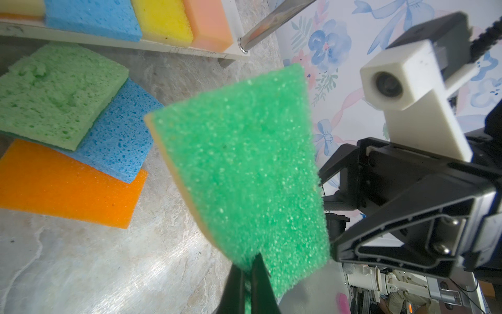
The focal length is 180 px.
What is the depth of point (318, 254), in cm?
11.0
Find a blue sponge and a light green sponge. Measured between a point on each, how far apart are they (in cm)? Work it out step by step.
Blue sponge: pixel (117, 130), depth ~ 21.2 cm
Light green sponge: pixel (54, 92), depth ~ 16.8 cm
Gap in the image plane ~ 3.9 cm
Depth gap = 21.2 - 16.8 = 4.4 cm
Total distance = sqrt(gap in the image plane**2 + depth gap**2) = sqrt(3.9**2 + 4.4**2) = 5.9 cm
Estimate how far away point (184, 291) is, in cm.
27.1
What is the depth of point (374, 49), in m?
0.554
